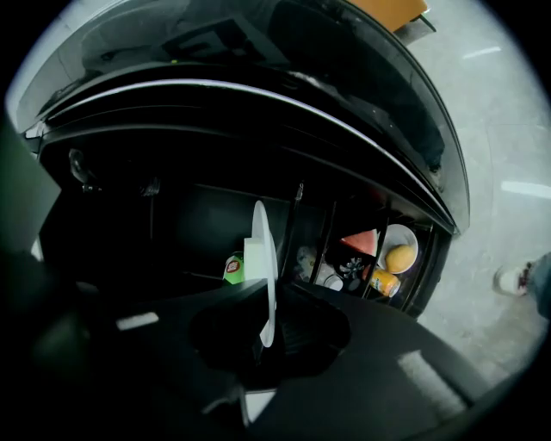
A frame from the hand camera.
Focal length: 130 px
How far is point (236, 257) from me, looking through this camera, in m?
0.299 m
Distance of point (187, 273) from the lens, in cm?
35.4 cm
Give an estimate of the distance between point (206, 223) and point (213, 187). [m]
0.106 m
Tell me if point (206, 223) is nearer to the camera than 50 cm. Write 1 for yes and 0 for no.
1
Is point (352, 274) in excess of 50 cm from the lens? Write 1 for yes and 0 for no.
0
